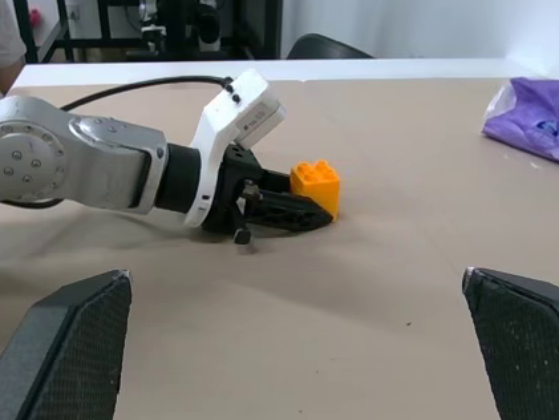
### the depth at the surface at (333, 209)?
16.7 inches.

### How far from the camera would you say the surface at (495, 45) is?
37.0 inches.

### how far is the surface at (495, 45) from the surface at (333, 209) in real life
26.6 inches.

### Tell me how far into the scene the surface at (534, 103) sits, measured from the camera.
23.3 inches.

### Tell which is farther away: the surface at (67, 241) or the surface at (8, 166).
The surface at (67, 241).

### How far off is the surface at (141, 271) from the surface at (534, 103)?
18.5 inches.

